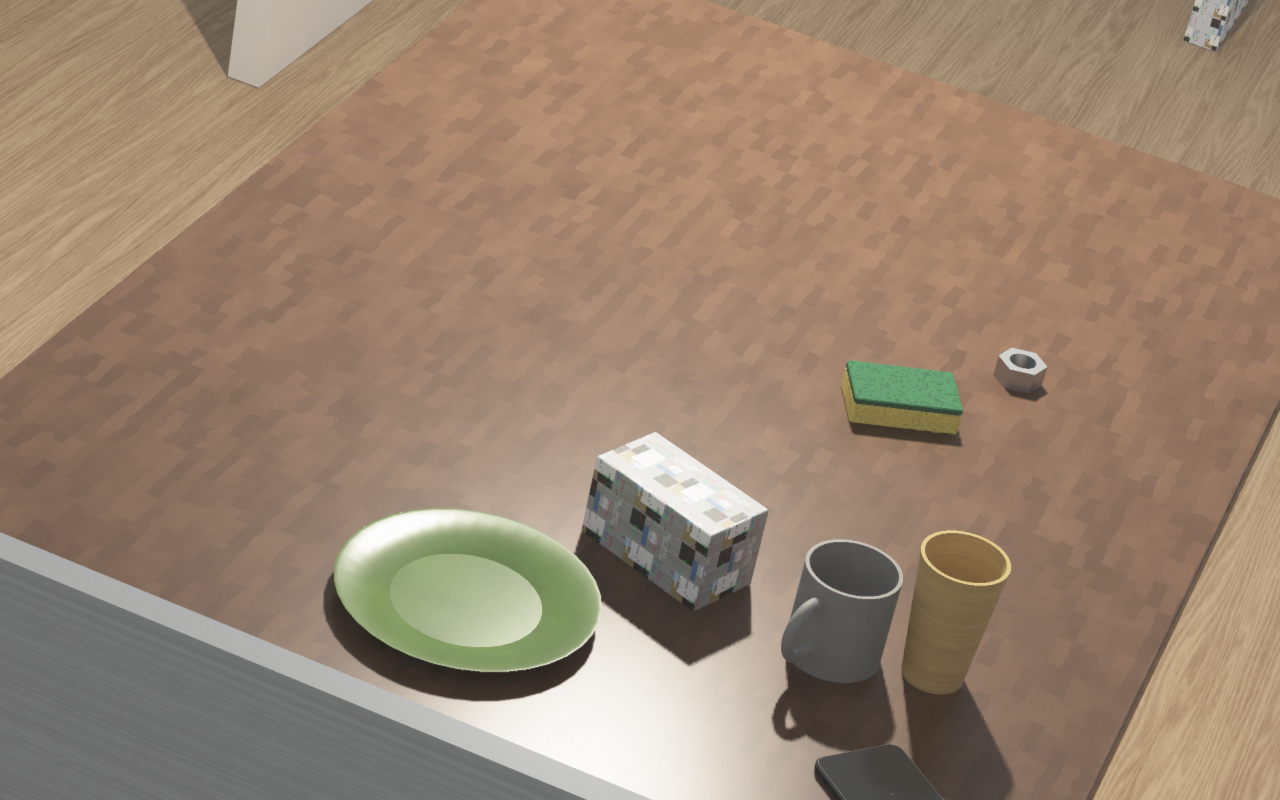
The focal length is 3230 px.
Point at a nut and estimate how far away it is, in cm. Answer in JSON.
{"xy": [1020, 370], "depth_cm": 285.9}
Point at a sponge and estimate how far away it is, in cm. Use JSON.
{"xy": [901, 397], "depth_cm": 277.2}
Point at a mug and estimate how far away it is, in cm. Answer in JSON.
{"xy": [842, 611], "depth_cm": 242.1}
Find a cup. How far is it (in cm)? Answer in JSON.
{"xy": [951, 608], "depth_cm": 241.4}
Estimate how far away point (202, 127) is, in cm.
478.3
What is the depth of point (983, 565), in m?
2.458
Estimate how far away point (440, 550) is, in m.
2.496
